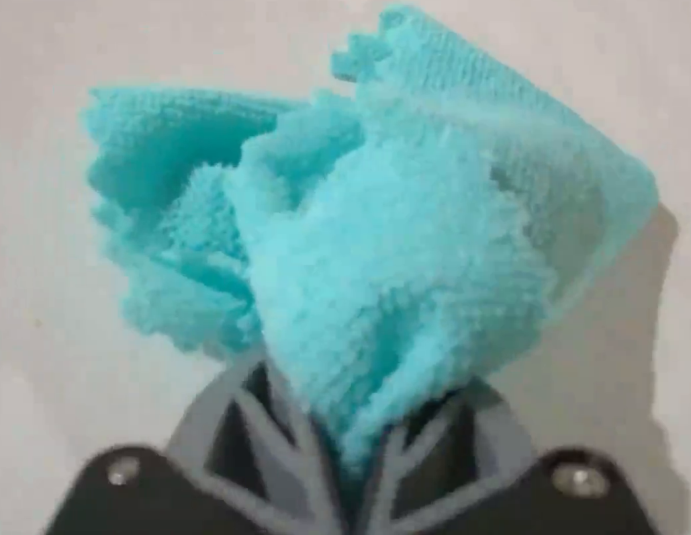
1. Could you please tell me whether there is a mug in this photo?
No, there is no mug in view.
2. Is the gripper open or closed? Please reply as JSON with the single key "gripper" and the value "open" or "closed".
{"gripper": "closed"}
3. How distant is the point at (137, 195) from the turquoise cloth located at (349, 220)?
2 in
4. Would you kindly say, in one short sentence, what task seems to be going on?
The gripper seems to be picking up or moving a turquoise cloth.
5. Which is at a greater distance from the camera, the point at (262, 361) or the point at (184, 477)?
the point at (262, 361)
